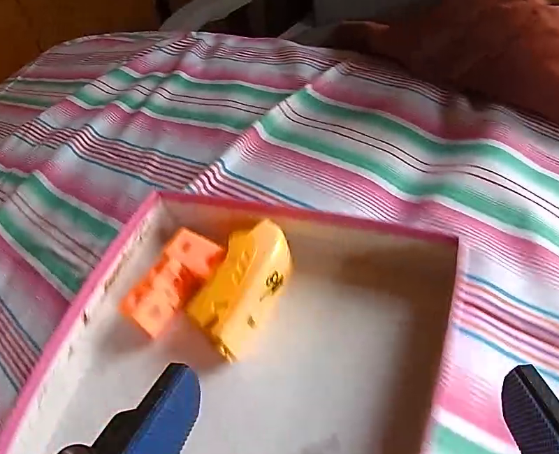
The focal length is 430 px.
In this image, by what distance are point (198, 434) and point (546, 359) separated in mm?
169

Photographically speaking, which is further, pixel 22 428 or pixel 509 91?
pixel 509 91

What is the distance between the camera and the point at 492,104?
0.295m

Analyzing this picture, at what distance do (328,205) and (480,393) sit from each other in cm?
14.4

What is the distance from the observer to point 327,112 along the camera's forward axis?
0.334 m

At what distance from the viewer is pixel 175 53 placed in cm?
49.3

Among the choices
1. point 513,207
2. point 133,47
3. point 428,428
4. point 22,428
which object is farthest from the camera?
point 133,47

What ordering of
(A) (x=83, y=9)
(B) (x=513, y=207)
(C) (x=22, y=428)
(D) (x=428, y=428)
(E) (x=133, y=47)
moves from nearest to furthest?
(D) (x=428, y=428) → (C) (x=22, y=428) → (B) (x=513, y=207) → (E) (x=133, y=47) → (A) (x=83, y=9)

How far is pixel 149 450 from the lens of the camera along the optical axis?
0.276 ft

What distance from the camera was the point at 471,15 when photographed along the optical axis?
0.265 m

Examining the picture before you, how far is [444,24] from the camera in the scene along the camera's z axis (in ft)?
0.931

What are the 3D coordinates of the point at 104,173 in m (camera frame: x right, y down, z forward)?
(-0.156, -0.048, 0.357)

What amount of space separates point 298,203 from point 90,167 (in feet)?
0.719

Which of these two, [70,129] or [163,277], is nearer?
[163,277]

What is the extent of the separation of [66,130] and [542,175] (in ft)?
1.529

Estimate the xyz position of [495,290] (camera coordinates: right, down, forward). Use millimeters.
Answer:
(109, 32, 197)

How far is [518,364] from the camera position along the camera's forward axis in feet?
0.560

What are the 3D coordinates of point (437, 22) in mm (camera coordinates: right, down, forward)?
(115, -160, 287)

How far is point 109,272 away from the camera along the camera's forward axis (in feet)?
0.779

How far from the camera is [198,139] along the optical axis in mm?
349

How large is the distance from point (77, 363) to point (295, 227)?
14.6 cm

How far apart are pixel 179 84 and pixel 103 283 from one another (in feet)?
0.886

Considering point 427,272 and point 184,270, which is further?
point 184,270
